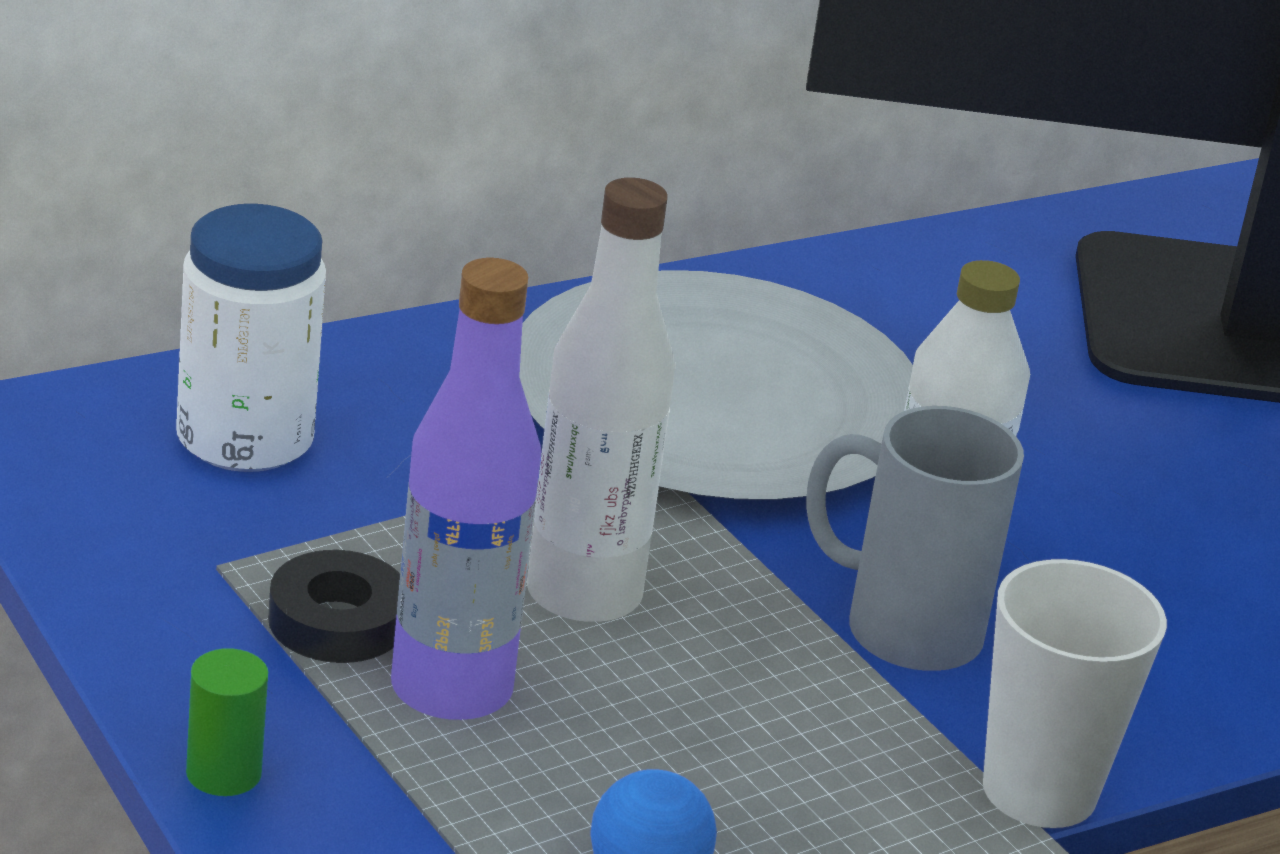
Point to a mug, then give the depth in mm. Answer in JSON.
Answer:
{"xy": [925, 533], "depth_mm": 1600}

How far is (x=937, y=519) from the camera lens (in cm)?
159.4

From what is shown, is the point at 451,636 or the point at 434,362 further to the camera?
the point at 434,362

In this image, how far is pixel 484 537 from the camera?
1506mm

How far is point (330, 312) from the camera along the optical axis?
2125 mm

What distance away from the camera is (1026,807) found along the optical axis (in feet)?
5.054

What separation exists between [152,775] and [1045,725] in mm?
414

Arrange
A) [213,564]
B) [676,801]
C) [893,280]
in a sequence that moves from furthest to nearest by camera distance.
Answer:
[893,280] → [213,564] → [676,801]

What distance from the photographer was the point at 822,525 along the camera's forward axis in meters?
1.668

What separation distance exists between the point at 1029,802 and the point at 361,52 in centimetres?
73.2

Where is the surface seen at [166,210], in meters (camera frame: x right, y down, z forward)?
(-0.294, -0.134, 2.019)

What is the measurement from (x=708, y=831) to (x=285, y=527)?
34.1cm

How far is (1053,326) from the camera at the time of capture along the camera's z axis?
194.8cm

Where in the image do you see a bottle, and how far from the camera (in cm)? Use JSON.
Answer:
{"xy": [470, 512], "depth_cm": 149.7}

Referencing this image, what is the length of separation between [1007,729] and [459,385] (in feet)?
0.996

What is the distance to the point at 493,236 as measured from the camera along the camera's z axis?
7.078 feet

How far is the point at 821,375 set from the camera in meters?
1.857

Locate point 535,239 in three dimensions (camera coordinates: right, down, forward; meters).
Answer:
(-0.070, -0.125, 2.176)
